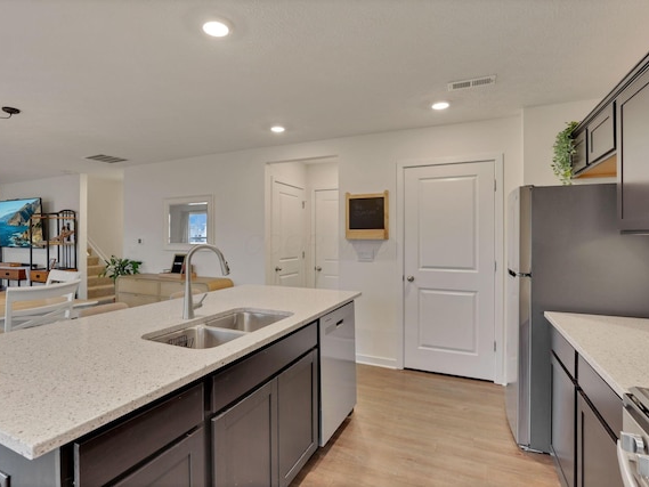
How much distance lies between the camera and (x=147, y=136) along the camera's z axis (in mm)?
3739

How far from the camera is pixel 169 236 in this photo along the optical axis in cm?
500

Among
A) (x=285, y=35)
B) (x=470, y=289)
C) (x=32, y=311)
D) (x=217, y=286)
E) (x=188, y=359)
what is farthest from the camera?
(x=217, y=286)

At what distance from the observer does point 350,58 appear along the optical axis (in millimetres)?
2163

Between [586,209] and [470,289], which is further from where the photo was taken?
[470,289]

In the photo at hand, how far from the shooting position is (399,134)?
361cm

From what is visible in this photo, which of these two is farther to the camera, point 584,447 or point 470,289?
point 470,289

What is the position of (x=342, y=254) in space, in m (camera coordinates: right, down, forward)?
(0.20, 0.13, 3.87)

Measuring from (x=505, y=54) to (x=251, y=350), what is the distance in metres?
2.24

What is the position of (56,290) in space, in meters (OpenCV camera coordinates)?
(-1.86, 0.32, 2.36)

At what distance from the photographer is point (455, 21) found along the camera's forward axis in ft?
5.90

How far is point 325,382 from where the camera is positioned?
83.9 inches

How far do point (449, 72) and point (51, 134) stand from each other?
393 cm

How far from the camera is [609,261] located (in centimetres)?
198

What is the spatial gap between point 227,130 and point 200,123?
31cm

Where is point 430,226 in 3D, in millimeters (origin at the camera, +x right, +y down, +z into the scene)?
(1055, -171, 3495)

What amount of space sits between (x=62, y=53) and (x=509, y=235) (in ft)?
10.2

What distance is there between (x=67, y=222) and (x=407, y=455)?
6.77 m

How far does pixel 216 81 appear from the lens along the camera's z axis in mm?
2444

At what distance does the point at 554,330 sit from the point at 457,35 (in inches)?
68.1

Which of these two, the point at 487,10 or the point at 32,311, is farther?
the point at 32,311

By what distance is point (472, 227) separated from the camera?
3.35m

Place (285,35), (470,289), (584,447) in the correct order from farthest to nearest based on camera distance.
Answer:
(470,289)
(285,35)
(584,447)
